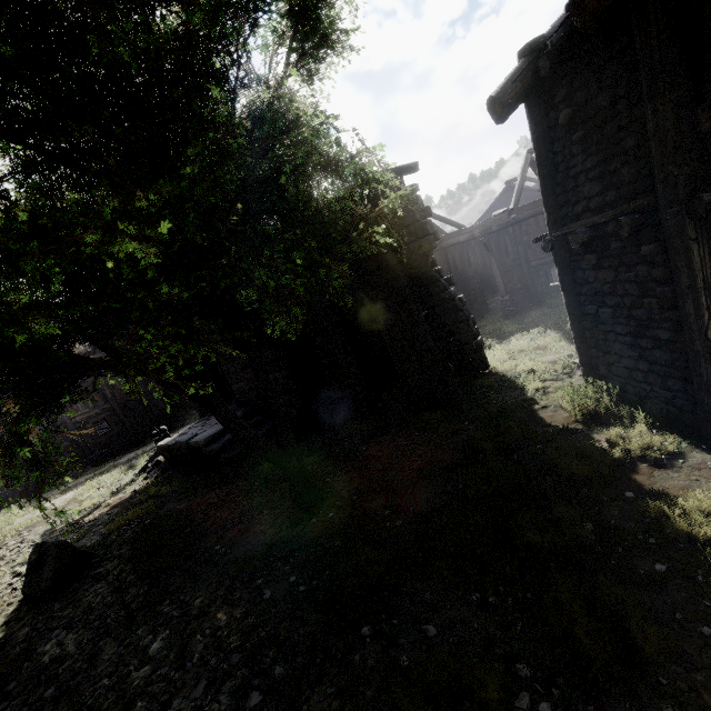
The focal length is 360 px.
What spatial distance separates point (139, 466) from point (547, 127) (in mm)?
17748

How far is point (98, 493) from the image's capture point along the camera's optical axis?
1294 centimetres

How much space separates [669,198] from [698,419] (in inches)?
137

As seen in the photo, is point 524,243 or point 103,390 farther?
point 103,390

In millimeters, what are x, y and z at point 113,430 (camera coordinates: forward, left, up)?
(22000, 14953, -4641)

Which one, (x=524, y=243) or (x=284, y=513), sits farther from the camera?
(x=524, y=243)

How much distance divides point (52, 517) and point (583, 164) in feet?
58.2

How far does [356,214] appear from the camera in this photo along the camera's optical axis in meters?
8.10

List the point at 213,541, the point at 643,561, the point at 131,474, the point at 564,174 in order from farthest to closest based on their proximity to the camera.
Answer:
the point at 131,474, the point at 213,541, the point at 564,174, the point at 643,561

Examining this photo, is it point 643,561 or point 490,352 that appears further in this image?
point 490,352

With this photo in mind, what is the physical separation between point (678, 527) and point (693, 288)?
316 cm

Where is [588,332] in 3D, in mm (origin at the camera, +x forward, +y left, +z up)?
(7516, -4920, 481)

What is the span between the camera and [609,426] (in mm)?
6758

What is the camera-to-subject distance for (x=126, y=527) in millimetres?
9352

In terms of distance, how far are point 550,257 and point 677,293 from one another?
16.2 metres

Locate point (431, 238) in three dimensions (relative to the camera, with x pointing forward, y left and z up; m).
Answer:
(9.09, -1.94, 3.00)

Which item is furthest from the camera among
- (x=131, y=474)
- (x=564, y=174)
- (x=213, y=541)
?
(x=131, y=474)

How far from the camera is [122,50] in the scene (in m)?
3.86

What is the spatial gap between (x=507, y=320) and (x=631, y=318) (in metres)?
13.8

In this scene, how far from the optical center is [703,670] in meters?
3.01

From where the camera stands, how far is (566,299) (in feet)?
25.1

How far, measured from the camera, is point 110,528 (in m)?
9.27

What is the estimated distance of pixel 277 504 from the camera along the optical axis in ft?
26.1
